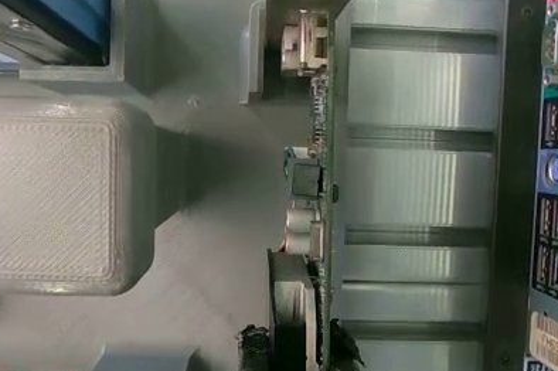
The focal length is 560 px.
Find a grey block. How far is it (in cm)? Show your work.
Position in the image: (31, 191)
Opposite edges: (48, 99), (48, 293)
Span in the image = 293 − 99 = 194 px
Real span ≈ 2.7 cm
Depth = focal length × real span / span in the image = 560 × 2.7 / 194 = 7.8 cm
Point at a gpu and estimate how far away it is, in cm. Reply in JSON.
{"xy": [310, 191], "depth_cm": 15.1}
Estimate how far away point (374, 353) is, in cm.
22.7
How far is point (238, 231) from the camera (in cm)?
21.8
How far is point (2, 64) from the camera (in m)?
0.18
